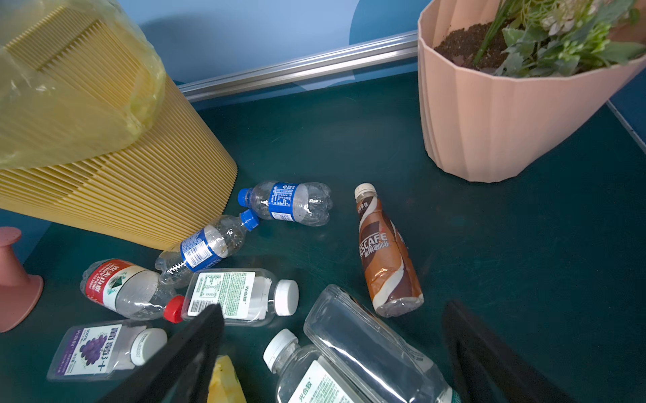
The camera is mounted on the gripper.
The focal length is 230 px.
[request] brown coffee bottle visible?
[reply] Yes
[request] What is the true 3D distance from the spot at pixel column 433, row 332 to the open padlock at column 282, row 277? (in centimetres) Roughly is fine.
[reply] I don't see an open padlock.
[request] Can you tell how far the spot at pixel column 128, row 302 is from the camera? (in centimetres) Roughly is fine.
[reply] 32 centimetres, roughly.
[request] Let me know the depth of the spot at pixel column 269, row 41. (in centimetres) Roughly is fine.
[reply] I'd say 46 centimetres.
